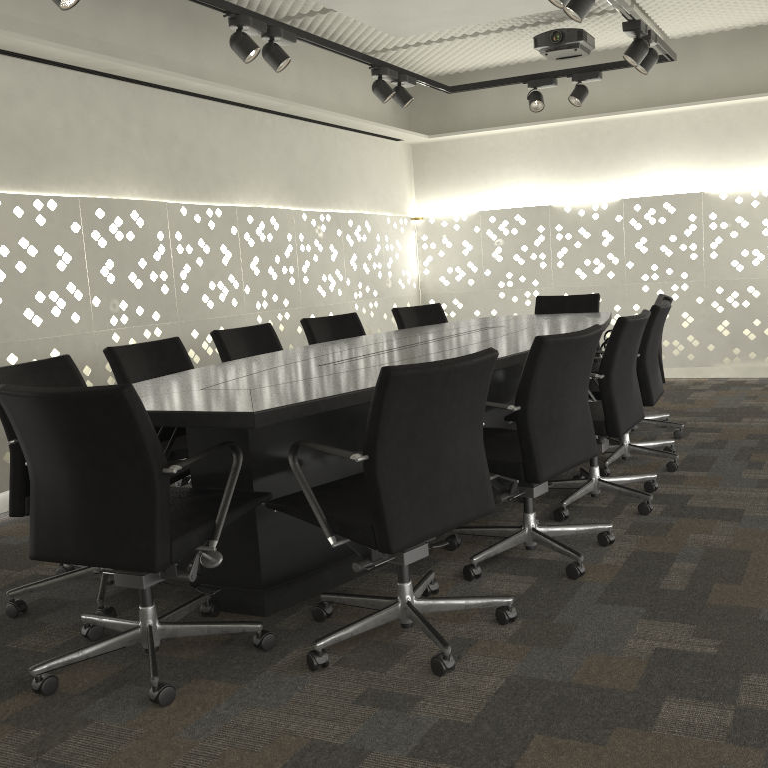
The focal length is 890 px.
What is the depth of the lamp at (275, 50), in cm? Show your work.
Edge pixels: (268, 26), (281, 71)
True span ≈ 21.2 cm
Apparent span = √((281 − 268)² + (71 − 26)²) = 47 px
Distance = focal length × true span / apparent span = 890 × 21.2 / 47 = 401.4 cm
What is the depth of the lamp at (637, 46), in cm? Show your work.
Edge pixels: (635, 19), (636, 67)
True span ≈ 23.1 cm
Apparent span = √((636 − 635)² + (67 − 19)²) = 48 px
Distance = focal length × true span / apparent span = 890 × 23.1 / 48 = 428.3 cm
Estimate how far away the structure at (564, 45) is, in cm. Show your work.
Edge pixels: (534, 48), (594, 38)
True span ≈ 38.3 cm
Apparent span = √((594 − 534)² + (48 − 38)²) = 61 px
Distance = focal length × true span / apparent span = 890 × 38.3 / 61 = 558.8 cm
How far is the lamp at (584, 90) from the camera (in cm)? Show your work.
Edge pixels: (600, 71), (574, 106)
True span ≈ 26.3 cm
Apparent span = √((600 − 574)² + (106 − 71)²) = 44 px
Distance = focal length × true span / apparent span = 890 × 26.3 / 44 = 532.0 cm
